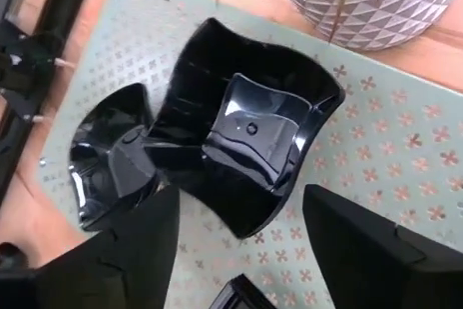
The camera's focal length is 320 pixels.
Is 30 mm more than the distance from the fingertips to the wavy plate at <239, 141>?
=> Nope.
